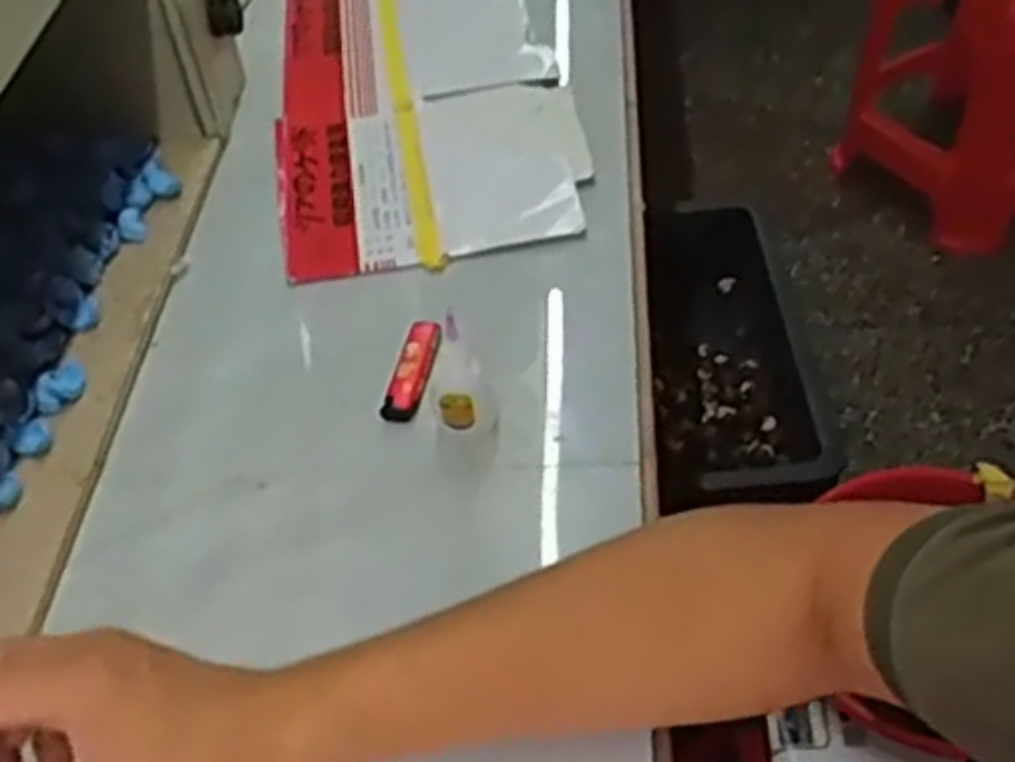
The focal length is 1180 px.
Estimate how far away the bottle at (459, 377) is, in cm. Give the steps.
Edge pixels: (447, 310), (480, 441)
True span: about 7.7 cm
Span in the image = sqrt((480 - 447)^2 + (441 - 310)^2) = 135 px
Depth = focal length * true span / span in the image = 1180 * 7.7 / 135 = 67.3 cm
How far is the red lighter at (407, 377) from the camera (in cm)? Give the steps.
Edge pixels: (429, 320), (394, 422)
True span: about 6.6 cm
Span in the image = sqrt((429 - 394)^2 + (422 - 320)^2) = 108 px
Depth = focal length * true span / span in the image = 1180 * 6.6 / 108 = 72.1 cm
